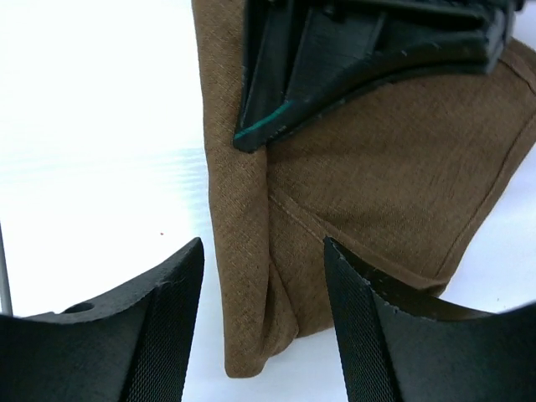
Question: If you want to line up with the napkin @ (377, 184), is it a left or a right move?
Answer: right

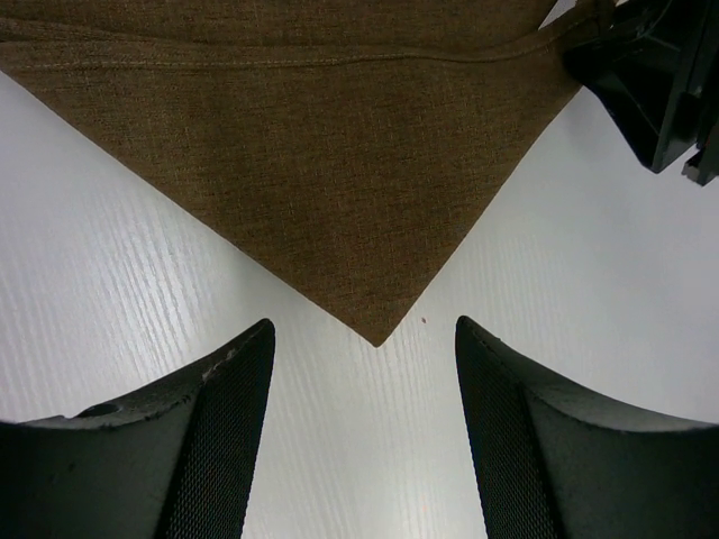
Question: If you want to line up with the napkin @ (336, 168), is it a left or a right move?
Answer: left

